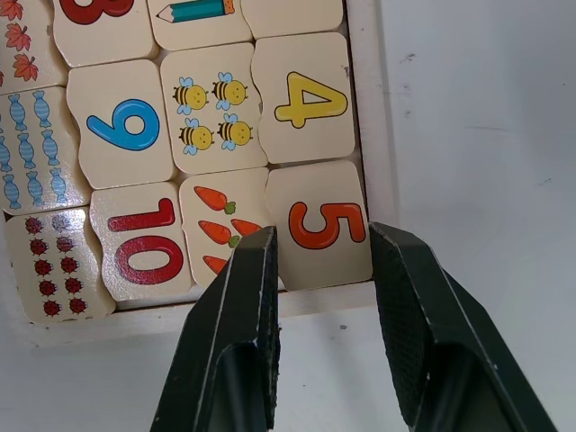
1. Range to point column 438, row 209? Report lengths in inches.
About 4.3 in
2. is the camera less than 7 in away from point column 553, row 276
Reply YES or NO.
YES
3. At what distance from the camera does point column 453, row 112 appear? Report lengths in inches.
About 4.1 in
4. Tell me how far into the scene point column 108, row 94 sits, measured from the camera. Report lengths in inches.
About 4.0 in
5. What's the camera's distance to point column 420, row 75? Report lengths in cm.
About 10.3 cm
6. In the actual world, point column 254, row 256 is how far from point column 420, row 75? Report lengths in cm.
About 7.3 cm
